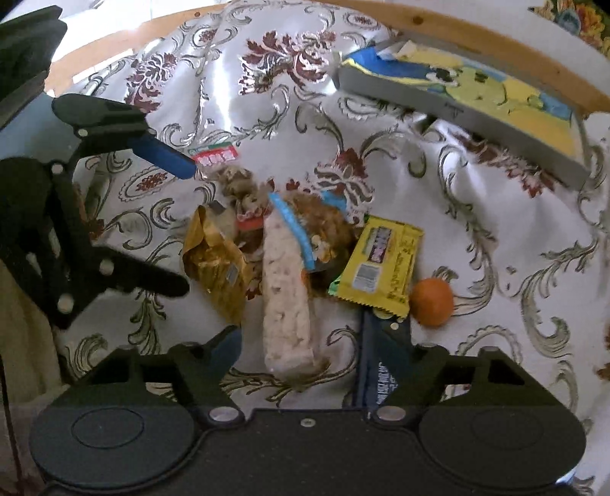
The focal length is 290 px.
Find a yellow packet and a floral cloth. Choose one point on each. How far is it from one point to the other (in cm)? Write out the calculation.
Yellow packet: pixel (378, 272), depth ≈ 20.5 cm
Floral cloth: pixel (519, 247), depth ≈ 21.8 cm
Offset across the image ≈ 15.3 cm
Depth offset = 21.8 − 20.5 = 1.3 cm
Straight-line distance = √(offset across the image² + depth offset²) = √(15.3² + 1.3²) = 15.4 cm
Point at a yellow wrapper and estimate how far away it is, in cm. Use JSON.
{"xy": [212, 260], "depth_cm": 19.6}
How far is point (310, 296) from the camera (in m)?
0.183
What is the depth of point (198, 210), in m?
0.206
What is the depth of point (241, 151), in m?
0.325
